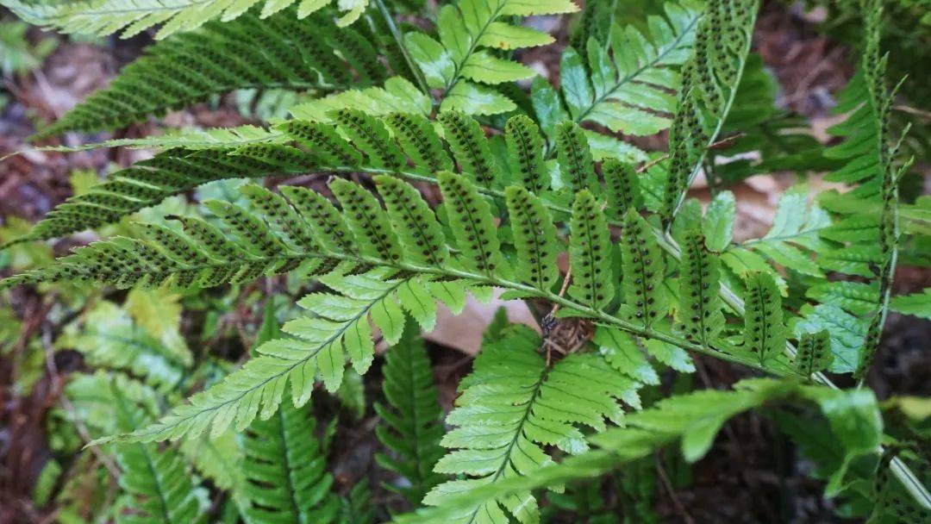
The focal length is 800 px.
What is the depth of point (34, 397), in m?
0.551
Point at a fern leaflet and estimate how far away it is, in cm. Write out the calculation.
Location: (409, 419)
Edge pixels: (407, 329), (415, 502)
Span in the image = √((415 − 407)² + (502 − 329)²) = 173 px
Physical span ≈ 9.0 cm
Distance from the camera = focal length × physical span ÷ span in the image = 800 × 9.0 ÷ 173 = 41.6 cm
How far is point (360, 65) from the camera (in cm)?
37.9
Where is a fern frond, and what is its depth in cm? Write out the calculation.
Location: (298, 357)
Edge pixels: (119, 438), (421, 281)
Span in the image = √((421 − 119)² + (438 − 281)²) = 340 px
Physical span ≈ 13.0 cm
Distance from the camera = focal length × physical span ÷ span in the image = 800 × 13.0 ÷ 340 = 30.6 cm
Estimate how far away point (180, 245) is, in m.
0.295
